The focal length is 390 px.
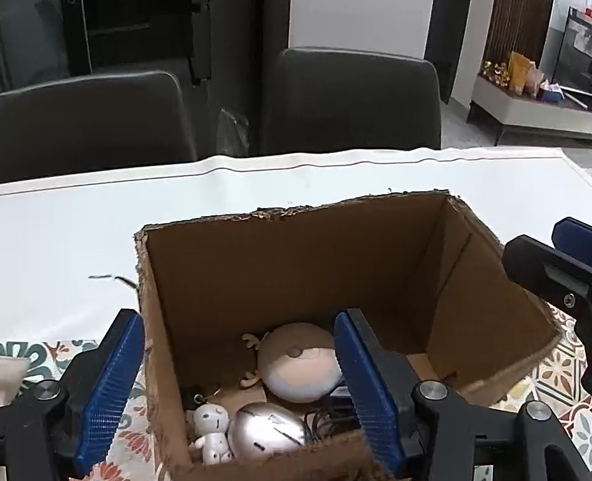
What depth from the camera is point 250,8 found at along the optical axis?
4.216 ft

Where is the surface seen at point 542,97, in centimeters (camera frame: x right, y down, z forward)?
(181.0, -96.4, 219.5)

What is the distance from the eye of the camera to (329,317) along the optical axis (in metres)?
0.341

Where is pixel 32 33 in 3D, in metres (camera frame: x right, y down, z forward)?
(-0.919, -0.743, 0.985)

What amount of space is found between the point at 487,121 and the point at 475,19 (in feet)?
2.507

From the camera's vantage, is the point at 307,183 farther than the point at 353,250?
Yes

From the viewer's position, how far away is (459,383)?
291 mm

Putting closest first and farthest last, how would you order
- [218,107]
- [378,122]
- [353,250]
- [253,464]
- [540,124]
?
[253,464] < [353,250] < [378,122] < [218,107] < [540,124]

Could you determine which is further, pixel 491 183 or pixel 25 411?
pixel 491 183

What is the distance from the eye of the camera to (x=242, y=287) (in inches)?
10.85

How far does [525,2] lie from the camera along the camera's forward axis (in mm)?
2027

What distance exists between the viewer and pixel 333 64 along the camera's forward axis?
0.699 meters

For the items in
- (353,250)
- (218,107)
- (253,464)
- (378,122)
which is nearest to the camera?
(253,464)

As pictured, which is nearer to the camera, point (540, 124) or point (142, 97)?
point (142, 97)

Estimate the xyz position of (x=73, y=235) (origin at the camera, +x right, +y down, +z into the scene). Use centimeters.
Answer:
(-26.7, -0.4, 40.8)

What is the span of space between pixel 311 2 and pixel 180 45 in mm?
1980

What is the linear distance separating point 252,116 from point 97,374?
65.22 inches

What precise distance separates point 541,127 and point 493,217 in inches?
96.64

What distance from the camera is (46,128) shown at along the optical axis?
502 mm

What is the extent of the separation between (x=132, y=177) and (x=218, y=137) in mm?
1232

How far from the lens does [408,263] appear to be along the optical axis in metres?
0.325

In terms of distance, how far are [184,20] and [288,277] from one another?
115.25 inches

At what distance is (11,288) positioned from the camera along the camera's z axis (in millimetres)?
335
